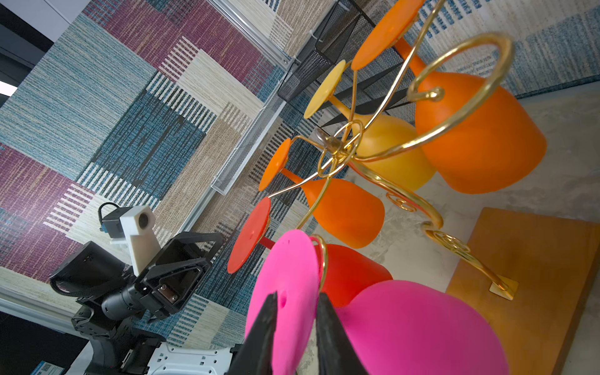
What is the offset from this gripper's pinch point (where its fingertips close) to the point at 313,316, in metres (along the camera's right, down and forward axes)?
(0.007, 0.007, 0.005)

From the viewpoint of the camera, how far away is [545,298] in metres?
0.247

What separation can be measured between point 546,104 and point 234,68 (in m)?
0.800

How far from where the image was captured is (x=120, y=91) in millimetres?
638

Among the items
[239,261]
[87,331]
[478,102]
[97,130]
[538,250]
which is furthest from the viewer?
[97,130]

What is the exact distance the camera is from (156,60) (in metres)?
0.662

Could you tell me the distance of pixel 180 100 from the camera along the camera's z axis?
2.276 feet

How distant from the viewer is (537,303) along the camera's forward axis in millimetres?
251

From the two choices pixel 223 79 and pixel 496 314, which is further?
pixel 223 79

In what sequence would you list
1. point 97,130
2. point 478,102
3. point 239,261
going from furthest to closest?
point 97,130 → point 239,261 → point 478,102

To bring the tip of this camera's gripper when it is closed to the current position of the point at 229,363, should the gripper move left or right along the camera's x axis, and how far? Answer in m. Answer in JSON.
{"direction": "left", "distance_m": 0.141}

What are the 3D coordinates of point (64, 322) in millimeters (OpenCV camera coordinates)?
(-680, 374, 616)

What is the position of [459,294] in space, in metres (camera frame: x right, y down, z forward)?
(0.245, 0.153, 0.316)

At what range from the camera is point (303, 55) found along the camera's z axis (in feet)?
2.108

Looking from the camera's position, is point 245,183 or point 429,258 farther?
point 245,183

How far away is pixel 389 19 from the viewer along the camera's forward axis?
17.7cm

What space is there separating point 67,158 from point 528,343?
1028 mm

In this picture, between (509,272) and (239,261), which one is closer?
(239,261)

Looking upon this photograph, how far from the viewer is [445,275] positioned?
0.363 m

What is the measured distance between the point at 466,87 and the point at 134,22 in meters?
0.871

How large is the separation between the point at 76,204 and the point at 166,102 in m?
0.385

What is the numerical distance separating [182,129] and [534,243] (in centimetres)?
85.0

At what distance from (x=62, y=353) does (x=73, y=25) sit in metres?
0.944

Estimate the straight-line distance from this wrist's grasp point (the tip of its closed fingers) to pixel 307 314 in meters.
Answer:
0.009

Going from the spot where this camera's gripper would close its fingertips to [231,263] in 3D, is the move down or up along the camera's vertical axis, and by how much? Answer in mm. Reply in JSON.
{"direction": "down", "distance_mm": 20}

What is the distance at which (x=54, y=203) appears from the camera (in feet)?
1.989

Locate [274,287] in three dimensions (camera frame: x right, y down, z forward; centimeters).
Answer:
(-1.4, 6.0, 13.3)
